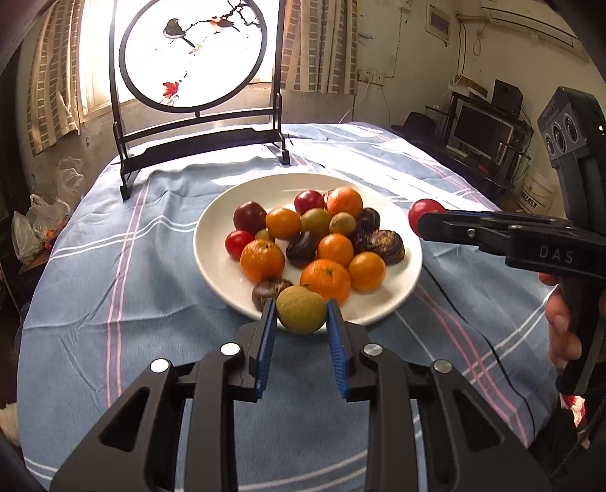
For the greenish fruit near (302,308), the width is 1.0 inches.
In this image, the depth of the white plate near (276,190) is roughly 13.2 inches.
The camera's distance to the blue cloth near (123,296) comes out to 7.8 inches.
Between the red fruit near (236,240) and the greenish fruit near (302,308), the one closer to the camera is the greenish fruit.
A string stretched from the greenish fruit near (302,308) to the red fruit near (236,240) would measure 5.9 inches.
